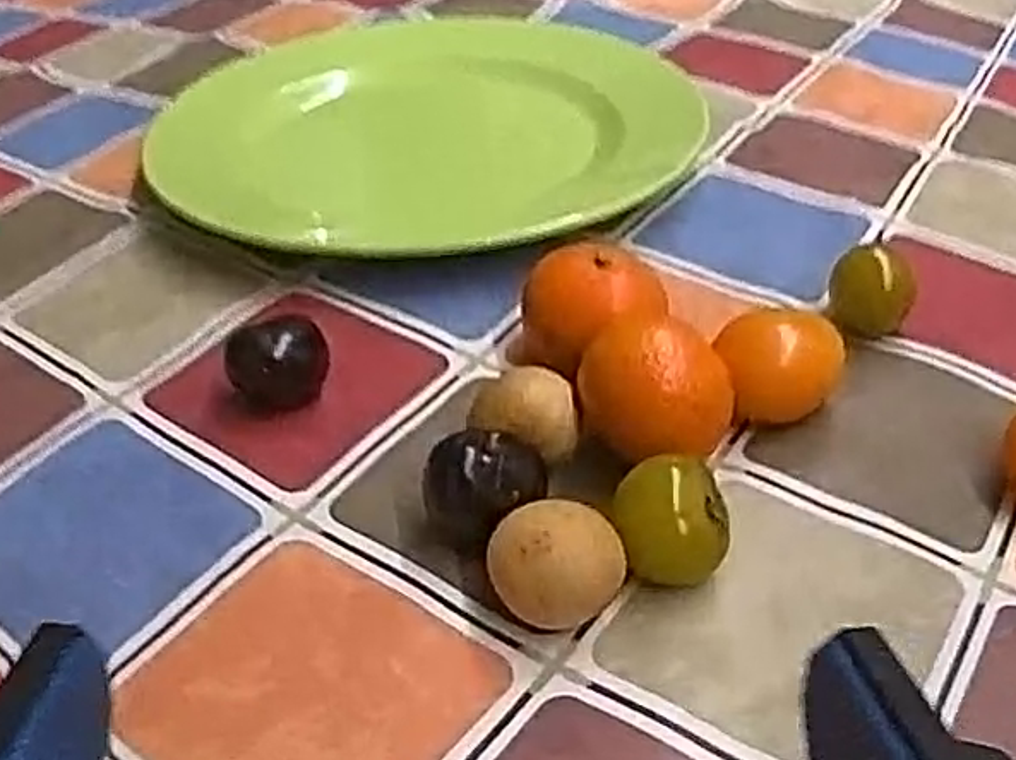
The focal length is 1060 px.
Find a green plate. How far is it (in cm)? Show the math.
Location: (472, 134)
Edges: (146, 137), (706, 137)
Size in pixels = 706 - 146 = 560 px
Actual size ≈ 21.5 cm
Distance = focal length × actual size / size in pixels = 1060 × 21.5 / 560 = 40.7 cm
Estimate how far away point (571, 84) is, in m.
0.441
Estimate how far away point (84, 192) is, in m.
0.411
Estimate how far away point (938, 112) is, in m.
0.438
